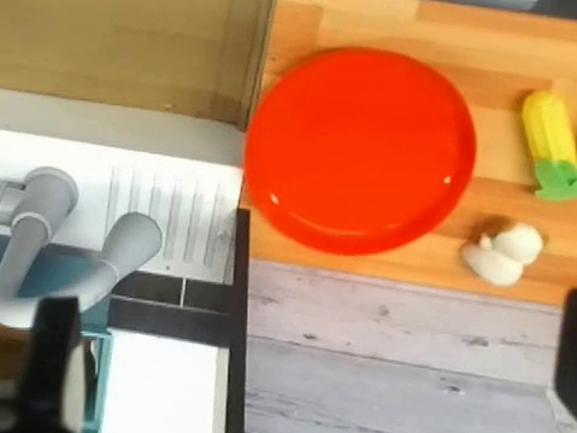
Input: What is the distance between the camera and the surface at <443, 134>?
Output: About 70.6 centimetres
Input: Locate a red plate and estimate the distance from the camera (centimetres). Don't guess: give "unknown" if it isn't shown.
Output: <360, 148>, 72.4 centimetres
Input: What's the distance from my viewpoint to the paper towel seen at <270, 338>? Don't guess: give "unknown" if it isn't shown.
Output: unknown
